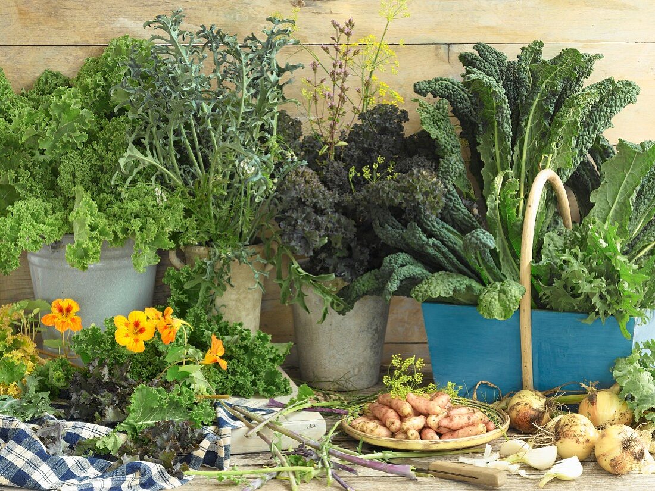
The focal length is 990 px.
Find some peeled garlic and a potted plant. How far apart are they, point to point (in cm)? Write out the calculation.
Peeled garlic: pixel (536, 457), depth ≈ 142.5 cm
Potted plant: pixel (214, 149), depth ≈ 158.9 cm
Offset across the image ≈ 66.7 cm
Depth offset = 158.9 - 142.5 = 16.4 cm
Total distance = √(offset across the image² + depth offset²) = √(66.7² + 16.4²) = 68.7 cm
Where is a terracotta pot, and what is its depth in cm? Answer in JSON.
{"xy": [240, 288], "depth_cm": 169.3}
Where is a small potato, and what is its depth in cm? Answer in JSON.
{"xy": [462, 420], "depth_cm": 146.7}
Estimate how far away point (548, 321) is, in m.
1.55
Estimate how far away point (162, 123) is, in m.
1.62
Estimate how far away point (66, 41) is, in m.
1.79
